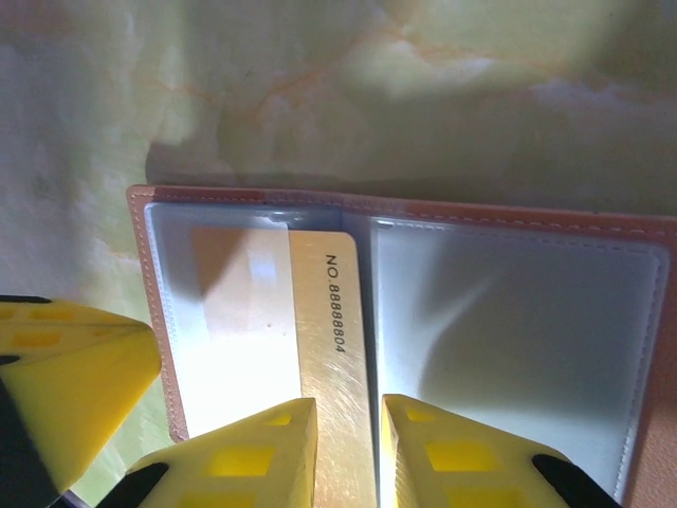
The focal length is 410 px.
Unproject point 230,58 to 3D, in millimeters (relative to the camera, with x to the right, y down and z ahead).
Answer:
(-30, -52, 108)

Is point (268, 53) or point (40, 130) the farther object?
point (40, 130)

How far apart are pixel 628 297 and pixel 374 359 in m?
0.056

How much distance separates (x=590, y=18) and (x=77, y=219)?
18.5 centimetres

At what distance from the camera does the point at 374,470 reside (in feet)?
0.371

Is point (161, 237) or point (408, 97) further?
point (161, 237)

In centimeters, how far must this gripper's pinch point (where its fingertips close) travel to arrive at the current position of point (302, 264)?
3.7

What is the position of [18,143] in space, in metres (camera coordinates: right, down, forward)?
(-0.141, -0.048, 0.178)

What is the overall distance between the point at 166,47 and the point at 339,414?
11.6 centimetres

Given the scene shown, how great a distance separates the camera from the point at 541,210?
0.079 meters

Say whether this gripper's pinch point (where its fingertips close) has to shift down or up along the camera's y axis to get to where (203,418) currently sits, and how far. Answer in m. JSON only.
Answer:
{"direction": "down", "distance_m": 0.023}

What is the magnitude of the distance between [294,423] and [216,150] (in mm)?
80

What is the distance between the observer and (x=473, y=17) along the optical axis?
0.077m

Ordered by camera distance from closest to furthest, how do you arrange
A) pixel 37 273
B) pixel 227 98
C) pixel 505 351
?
pixel 505 351 → pixel 227 98 → pixel 37 273

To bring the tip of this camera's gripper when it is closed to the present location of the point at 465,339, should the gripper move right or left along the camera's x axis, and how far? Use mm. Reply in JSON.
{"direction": "right", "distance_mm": 25}

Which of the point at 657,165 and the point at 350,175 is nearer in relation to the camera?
the point at 657,165

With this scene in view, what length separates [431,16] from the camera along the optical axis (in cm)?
8.1

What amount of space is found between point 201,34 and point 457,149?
77mm

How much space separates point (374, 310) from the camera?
9.9 cm

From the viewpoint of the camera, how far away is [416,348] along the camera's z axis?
9.7 centimetres

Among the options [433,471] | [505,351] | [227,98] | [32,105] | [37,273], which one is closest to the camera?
[433,471]

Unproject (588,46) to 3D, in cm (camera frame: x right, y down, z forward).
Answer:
(4.2, -3.6, 7.0)

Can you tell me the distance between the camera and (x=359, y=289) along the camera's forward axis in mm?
97

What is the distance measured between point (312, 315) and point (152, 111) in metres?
0.083

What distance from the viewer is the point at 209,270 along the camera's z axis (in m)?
0.122

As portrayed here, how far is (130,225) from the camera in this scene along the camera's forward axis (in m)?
0.153

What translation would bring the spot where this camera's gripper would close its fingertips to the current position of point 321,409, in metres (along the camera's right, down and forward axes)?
(-0.007, 0.007, 0.022)
